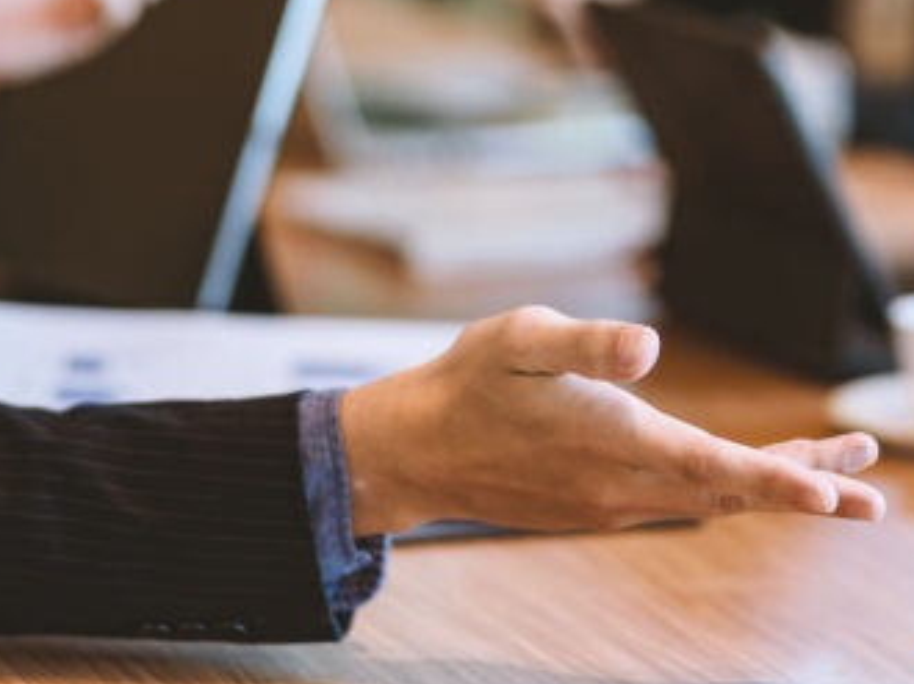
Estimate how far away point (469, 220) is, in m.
2.214
